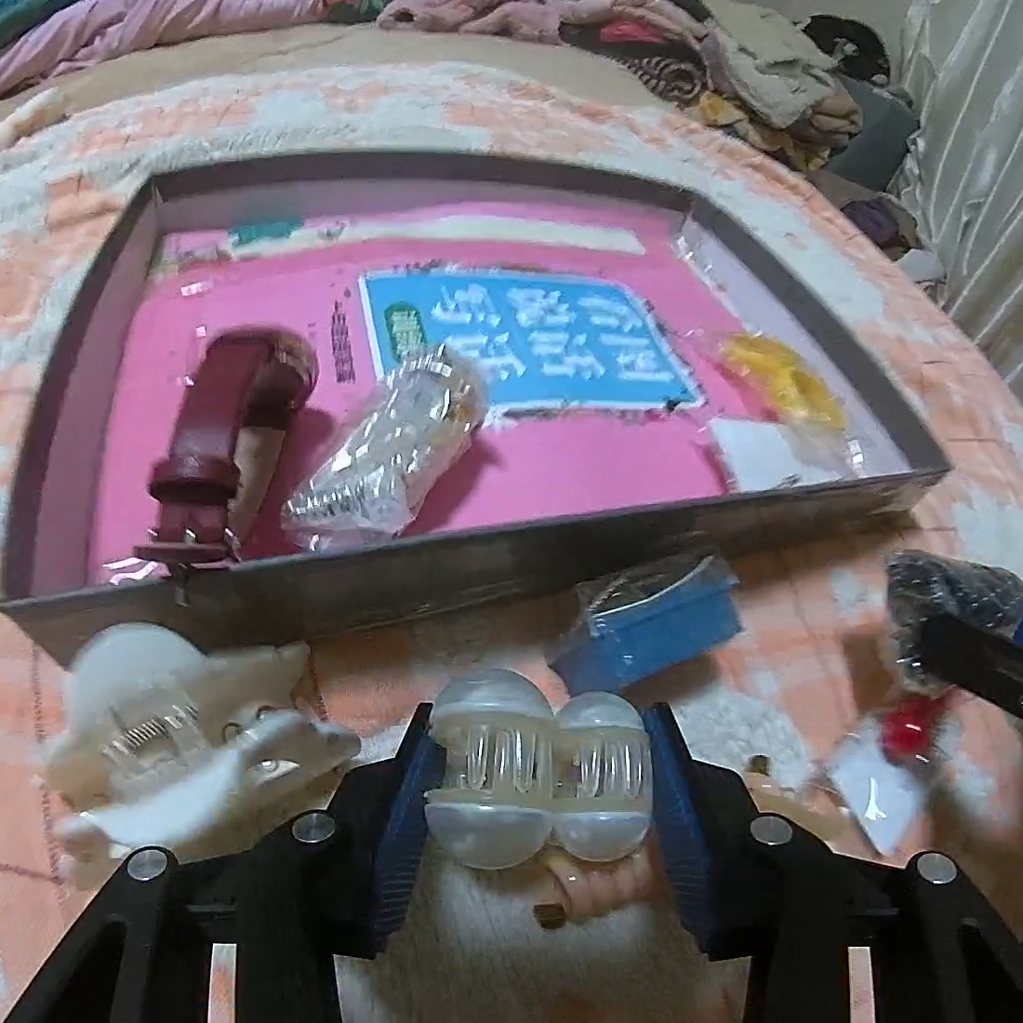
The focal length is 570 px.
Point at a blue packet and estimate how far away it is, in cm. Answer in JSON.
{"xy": [648, 617], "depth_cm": 12.8}
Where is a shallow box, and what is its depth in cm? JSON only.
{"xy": [446, 586], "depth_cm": 12.2}
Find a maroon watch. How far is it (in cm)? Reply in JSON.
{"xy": [219, 446], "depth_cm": 9.1}
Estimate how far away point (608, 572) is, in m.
0.142
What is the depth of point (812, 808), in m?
0.146
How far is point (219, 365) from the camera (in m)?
0.102
